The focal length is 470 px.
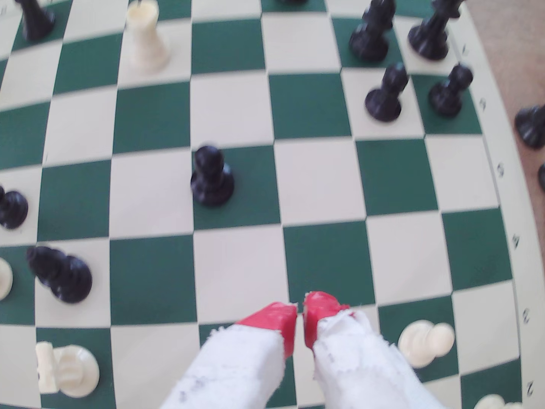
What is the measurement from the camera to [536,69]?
0.243 metres

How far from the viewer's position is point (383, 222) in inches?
7.85

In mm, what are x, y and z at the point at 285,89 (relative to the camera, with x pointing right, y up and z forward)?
(7, 55, 219)

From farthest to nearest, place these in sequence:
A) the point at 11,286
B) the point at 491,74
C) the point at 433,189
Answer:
1. the point at 491,74
2. the point at 433,189
3. the point at 11,286

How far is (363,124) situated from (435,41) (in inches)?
2.66

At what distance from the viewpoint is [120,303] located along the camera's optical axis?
180 mm

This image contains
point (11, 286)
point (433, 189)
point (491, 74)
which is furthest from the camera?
point (491, 74)

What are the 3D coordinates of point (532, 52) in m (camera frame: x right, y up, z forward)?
(0.175, 0.103, 0.248)

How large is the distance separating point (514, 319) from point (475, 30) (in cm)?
17.6

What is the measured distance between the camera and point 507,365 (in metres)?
0.179

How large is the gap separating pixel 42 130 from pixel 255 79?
0.359 feet

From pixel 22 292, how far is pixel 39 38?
146 mm

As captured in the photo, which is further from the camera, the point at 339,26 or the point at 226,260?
the point at 339,26

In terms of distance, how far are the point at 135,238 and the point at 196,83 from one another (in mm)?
80

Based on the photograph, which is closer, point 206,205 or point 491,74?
point 206,205

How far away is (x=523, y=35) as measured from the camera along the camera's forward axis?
0.254m

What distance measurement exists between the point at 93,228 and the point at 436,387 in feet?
0.538

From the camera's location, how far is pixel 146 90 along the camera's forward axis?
0.702 feet

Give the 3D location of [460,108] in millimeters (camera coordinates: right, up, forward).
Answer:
(100, 51, 224)

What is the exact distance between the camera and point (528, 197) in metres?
0.210

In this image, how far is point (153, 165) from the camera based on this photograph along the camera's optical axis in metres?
0.201

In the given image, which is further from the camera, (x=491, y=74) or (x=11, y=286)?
(x=491, y=74)

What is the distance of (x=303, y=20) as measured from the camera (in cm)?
23.6
